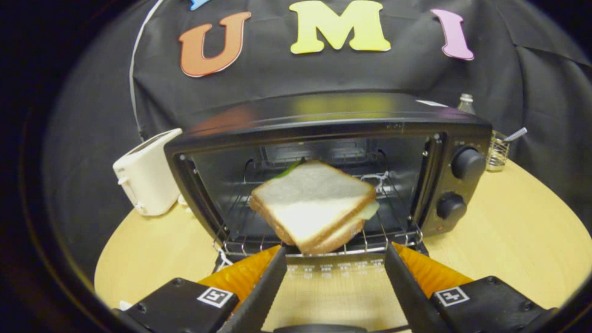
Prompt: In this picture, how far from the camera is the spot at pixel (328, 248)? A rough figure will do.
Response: 6 in

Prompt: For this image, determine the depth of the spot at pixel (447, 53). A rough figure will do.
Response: 17 in

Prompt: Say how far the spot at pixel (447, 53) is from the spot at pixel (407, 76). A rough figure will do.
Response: 9 in

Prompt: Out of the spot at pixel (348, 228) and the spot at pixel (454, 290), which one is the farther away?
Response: The spot at pixel (348, 228)

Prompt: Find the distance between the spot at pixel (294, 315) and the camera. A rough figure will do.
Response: 6 in

